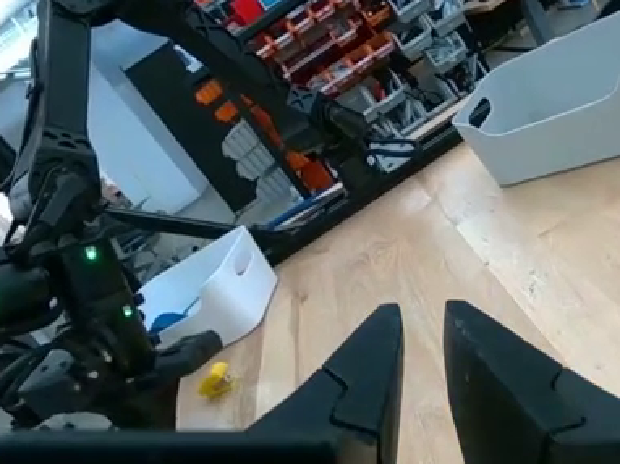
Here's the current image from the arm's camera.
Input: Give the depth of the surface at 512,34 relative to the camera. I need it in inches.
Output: about 141.7 inches
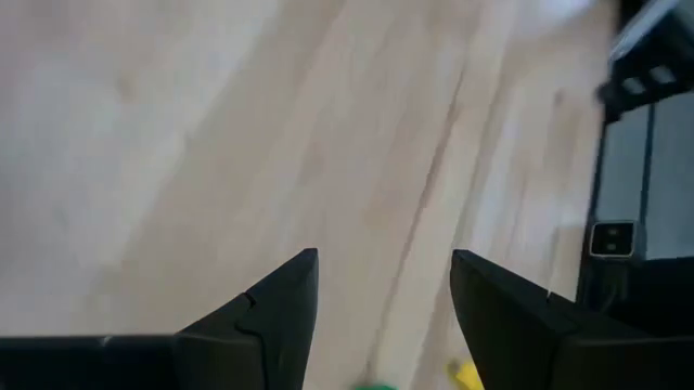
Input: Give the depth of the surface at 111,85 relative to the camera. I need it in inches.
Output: about 8.7 inches
